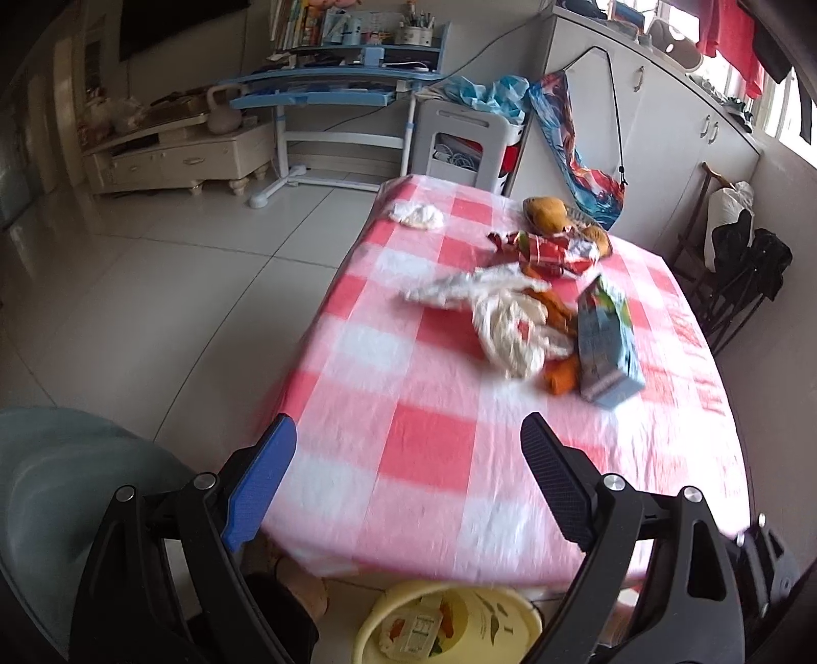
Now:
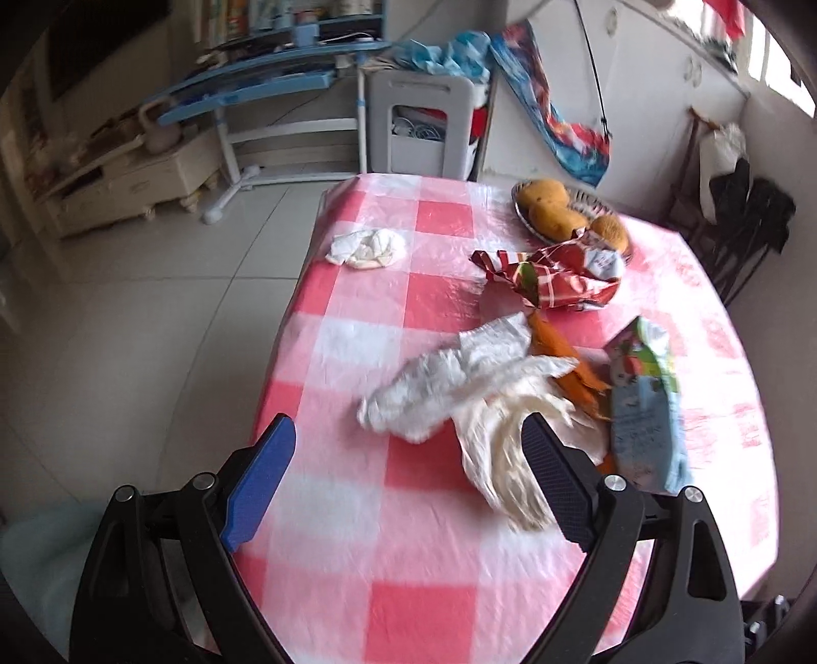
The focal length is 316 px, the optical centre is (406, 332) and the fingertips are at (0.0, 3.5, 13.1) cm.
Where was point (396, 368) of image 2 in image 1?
[431, 281]
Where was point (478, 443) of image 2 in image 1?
[483, 309]
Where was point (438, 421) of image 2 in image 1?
[458, 298]
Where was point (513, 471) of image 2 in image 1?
[505, 329]
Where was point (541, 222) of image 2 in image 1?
[540, 221]
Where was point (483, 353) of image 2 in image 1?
[489, 277]
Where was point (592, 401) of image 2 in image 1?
[564, 321]
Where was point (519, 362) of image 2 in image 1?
[512, 281]
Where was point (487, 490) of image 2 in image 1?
[487, 338]
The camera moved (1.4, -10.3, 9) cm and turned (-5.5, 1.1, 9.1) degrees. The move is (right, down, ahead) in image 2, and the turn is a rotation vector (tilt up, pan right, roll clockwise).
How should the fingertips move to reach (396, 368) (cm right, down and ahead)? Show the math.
Match in image 1: (431, 281)
Lens distortion: small
Corrected for the turn = (431, 281) rotated by (5.5, -1.1, -9.1) degrees = (414, 247)
Shift in y = 247 - 368 = -121 px
Pixels from centre = 247 - 332 = -85 px
Depth = (focal length * move down - pixels from centre * move ahead) / shift = (316 * (-10.3) - (-85) * 9) / (-121) = (-3254.8 - (-765)) / (-121) = -2489.8 / (-121) = 20.6 cm
Right of the camera = (x - centre x) * depth / focal length = (396 - 406) * 20.6 / 316 = -0.7 cm
Down from the camera = (y - centre y) * depth / focal length = (368 - 332) * 20.6 / 316 = 2.3 cm
From the fingertips = (right, down, depth) - fingertips = (-0.7, 2.3, 20.6) - (0.0, 3.5, 13.1) = (-0.7, -1.2, 7.5) cm
Between the fingers? no
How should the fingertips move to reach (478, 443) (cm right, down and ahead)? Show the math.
Match in image 1: (483, 309)
Lens distortion: small
Corrected for the turn = (483, 309) rotated by (5.5, -1.1, -9.1) degrees = (471, 267)
Shift in y = 267 - 443 = -176 px
Pixels from centre = 267 - 332 = -65 px
Depth = (focal length * move down - pixels from centre * move ahead) / shift = (316 * (-10.3) - (-65) * 9) / (-176) = (-3254.8 - (-585)) / (-176) = -2669.8 / (-176) = 15.2 cm
Right of the camera ~ 3.7 cm
Down from the camera ~ 5.6 cm
From the fingertips = (right, down, depth) - fingertips = (3.7, 5.6, 15.2) - (0.0, 3.5, 13.1) = (3.7, 2.1, 2.1) cm
Between the fingers? no
